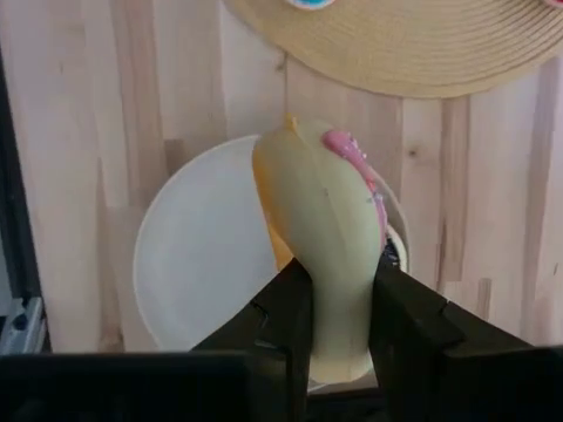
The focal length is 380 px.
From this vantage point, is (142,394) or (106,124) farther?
(106,124)

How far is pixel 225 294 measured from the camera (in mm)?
292

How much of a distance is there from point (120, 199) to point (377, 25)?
22.4cm

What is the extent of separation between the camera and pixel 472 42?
27.6 cm

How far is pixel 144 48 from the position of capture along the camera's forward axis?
10.42 inches

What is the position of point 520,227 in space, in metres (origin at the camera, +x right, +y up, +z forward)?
(0.204, -0.015, 0.312)

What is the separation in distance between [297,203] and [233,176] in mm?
186

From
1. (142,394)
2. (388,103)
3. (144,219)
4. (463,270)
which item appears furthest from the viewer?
(463,270)

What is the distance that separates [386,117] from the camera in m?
0.285

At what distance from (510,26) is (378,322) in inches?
11.51

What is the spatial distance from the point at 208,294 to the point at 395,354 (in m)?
0.230

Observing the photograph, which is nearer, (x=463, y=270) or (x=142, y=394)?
(x=142, y=394)

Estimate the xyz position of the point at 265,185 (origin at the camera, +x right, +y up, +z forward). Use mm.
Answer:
(-4, 7, 100)

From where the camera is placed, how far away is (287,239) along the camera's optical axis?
0.311 ft

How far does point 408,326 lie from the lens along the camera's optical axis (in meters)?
0.068

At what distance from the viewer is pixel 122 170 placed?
28.1cm

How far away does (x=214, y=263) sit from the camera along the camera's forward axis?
0.945 ft
